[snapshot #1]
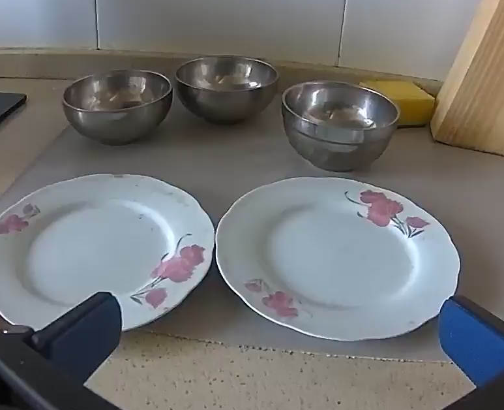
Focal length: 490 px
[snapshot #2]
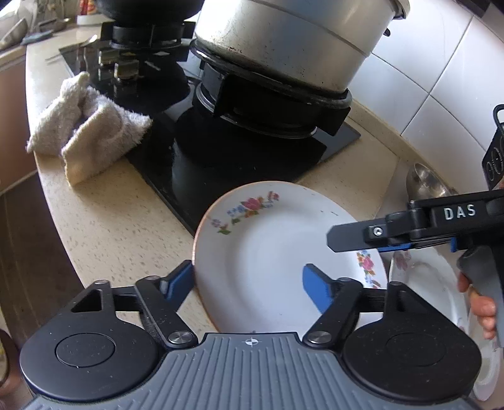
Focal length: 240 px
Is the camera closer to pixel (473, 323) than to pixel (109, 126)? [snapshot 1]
Yes.

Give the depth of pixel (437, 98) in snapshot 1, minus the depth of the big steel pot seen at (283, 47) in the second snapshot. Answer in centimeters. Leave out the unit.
34.9

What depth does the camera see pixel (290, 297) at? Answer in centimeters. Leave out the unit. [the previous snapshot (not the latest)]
30.2

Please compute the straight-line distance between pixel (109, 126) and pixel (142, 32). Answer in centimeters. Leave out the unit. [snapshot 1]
21.1

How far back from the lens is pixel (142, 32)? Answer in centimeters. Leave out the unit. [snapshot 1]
59.1

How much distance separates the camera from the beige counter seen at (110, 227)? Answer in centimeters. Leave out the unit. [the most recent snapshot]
15.8

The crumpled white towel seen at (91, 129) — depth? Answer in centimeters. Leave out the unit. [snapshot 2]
16.1

